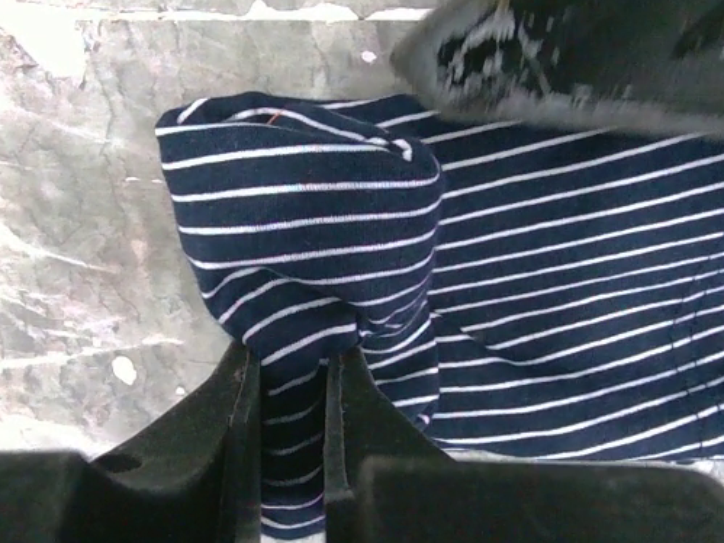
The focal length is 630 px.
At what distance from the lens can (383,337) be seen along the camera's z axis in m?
0.134

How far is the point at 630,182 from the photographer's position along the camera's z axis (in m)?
0.152

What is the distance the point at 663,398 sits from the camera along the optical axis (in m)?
0.183

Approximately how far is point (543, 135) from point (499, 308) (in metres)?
0.044

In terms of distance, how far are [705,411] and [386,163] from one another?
13.2 centimetres

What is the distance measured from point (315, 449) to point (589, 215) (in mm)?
85

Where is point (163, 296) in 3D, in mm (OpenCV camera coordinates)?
(-49, 6, 151)

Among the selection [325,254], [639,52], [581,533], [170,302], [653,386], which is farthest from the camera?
[653,386]

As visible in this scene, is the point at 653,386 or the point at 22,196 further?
the point at 653,386

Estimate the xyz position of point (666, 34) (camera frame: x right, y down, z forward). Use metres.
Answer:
(0.036, -0.028, 0.076)

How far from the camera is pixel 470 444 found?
0.566 feet

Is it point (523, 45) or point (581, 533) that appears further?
point (523, 45)

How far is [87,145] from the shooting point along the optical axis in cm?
13.2

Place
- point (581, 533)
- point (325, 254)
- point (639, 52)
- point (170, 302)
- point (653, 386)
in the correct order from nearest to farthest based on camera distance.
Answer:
point (581, 533)
point (639, 52)
point (325, 254)
point (170, 302)
point (653, 386)

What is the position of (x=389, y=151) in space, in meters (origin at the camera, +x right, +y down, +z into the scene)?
(0.005, -0.022, 0.118)

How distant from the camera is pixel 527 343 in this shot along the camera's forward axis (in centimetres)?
16.9

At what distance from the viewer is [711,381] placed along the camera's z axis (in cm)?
18.6

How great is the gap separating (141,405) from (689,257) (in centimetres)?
14.8

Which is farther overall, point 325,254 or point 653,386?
point 653,386

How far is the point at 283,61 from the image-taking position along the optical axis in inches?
5.26

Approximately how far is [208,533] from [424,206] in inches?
3.00

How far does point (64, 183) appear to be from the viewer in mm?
134
